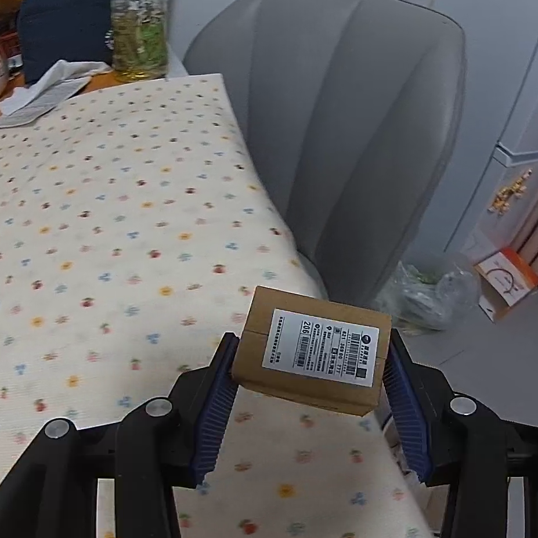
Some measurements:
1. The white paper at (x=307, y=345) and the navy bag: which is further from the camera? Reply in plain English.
Of the white paper at (x=307, y=345) and the navy bag, the one farther from the camera is the navy bag.
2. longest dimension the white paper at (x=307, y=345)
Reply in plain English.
The true length of the white paper at (x=307, y=345), not its pixel size, is 3.2 centimeters.
